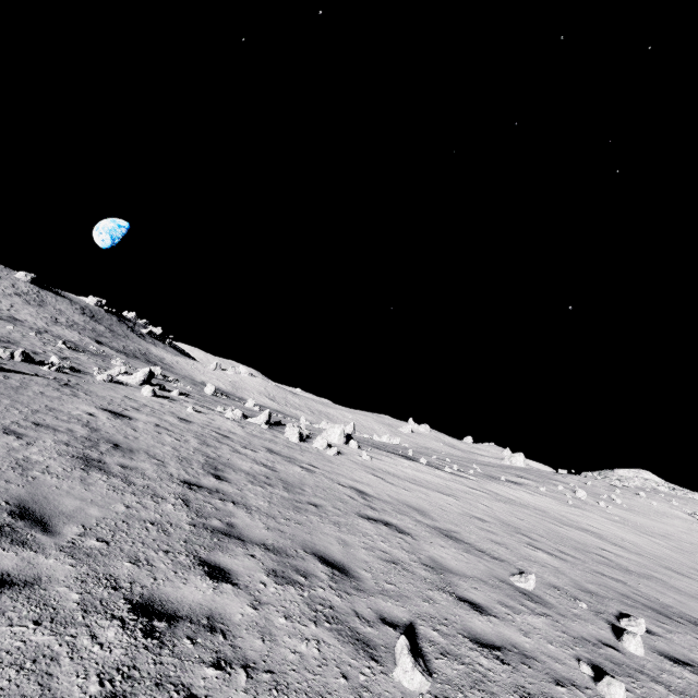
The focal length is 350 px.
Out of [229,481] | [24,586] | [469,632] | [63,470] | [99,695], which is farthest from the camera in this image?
[229,481]

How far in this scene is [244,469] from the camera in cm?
963

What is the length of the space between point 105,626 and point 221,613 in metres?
1.07

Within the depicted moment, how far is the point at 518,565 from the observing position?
8.41 metres

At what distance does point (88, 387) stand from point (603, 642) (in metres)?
19.0

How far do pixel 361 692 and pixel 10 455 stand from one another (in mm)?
6613

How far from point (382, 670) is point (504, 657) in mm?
2003

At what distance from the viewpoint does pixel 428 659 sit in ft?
13.0

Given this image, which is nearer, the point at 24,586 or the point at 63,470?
the point at 24,586

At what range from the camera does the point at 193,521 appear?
220 inches

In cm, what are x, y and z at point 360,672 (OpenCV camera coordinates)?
(11, 319, 344)

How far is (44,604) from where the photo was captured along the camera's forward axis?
10.1ft

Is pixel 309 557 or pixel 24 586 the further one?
pixel 309 557

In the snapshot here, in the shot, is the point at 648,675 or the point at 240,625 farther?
the point at 648,675

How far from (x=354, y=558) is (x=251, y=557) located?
76.9 inches

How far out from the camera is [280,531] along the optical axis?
6.25 m

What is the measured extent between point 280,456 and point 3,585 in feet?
32.0

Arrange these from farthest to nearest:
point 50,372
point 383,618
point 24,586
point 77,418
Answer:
point 50,372
point 77,418
point 383,618
point 24,586

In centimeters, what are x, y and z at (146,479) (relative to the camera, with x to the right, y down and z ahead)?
(-392, 253, 676)

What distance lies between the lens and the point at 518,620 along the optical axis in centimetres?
562

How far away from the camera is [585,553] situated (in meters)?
11.6

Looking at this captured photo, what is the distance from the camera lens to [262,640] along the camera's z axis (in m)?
3.46

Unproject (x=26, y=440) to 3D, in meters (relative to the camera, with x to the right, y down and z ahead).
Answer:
(-6.34, 1.79, 6.86)
